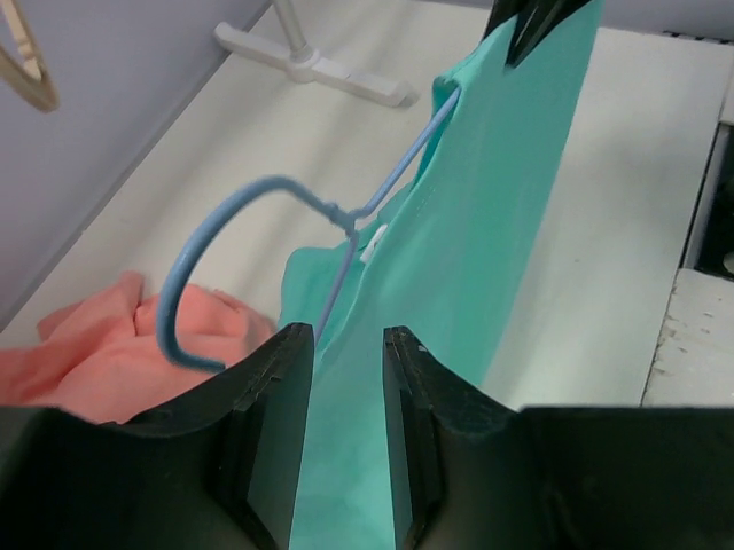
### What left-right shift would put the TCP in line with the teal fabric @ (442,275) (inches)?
Right by 2.1 in.

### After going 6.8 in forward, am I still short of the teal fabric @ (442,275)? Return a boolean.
False

